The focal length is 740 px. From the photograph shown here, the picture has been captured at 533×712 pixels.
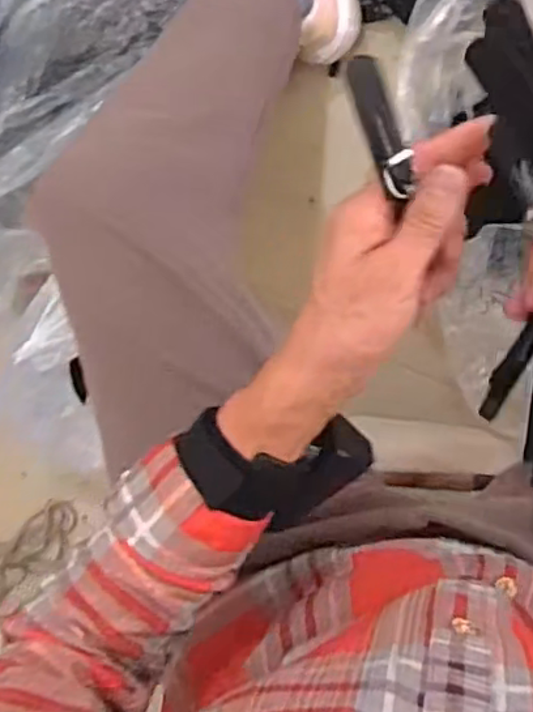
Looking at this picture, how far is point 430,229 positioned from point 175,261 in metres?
0.251

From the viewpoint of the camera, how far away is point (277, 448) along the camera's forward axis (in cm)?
34.8

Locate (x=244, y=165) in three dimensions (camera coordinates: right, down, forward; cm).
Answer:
(-1.7, -15.1, 57.8)

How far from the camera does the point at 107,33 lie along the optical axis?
0.659 meters

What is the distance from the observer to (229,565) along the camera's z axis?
1.265 feet

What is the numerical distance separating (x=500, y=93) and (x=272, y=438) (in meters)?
0.183

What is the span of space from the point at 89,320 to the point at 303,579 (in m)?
0.217

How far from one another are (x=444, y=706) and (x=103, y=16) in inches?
23.95

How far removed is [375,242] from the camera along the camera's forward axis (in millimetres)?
318

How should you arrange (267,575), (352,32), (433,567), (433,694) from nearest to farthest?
(433,694), (433,567), (267,575), (352,32)

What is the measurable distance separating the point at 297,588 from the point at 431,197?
10.19 inches

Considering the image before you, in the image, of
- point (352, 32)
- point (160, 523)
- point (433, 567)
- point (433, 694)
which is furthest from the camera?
point (352, 32)

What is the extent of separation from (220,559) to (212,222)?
0.877 feet

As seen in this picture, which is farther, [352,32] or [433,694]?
[352,32]

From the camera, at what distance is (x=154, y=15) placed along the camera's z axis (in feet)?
2.186

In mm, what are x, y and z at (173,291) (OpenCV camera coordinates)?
(-65, -46, 524)

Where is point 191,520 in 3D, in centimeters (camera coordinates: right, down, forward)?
(-3.4, 7.5, 34.7)

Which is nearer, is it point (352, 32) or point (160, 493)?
point (160, 493)

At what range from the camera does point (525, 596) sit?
0.403 meters

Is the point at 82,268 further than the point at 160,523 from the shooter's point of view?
Yes

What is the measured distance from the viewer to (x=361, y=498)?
1.590 feet

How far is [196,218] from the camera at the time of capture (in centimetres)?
53.9

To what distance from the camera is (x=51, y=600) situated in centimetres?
36.8
